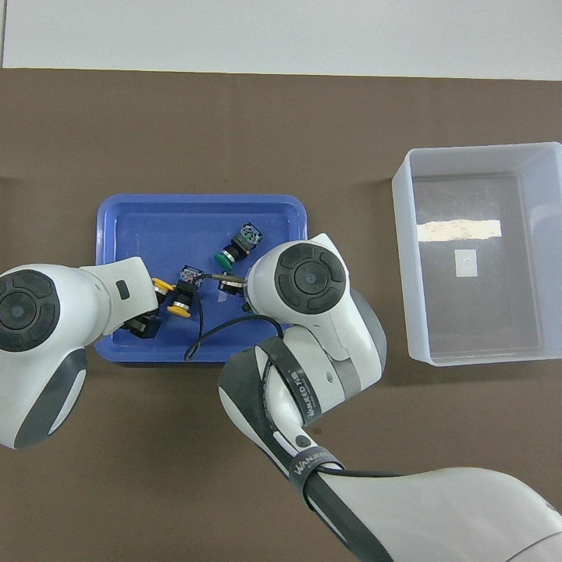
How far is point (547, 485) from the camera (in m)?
0.848
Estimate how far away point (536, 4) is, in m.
0.961
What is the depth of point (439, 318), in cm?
87.7
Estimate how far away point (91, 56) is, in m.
0.932
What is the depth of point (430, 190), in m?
0.898
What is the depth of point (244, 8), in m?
0.962
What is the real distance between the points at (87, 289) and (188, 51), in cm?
59.0
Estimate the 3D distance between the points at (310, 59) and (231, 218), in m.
0.318
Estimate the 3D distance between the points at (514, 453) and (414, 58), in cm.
68.4
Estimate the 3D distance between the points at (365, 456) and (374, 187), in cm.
44.0
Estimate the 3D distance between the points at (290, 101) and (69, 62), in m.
0.391
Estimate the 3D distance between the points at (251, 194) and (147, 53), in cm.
31.7
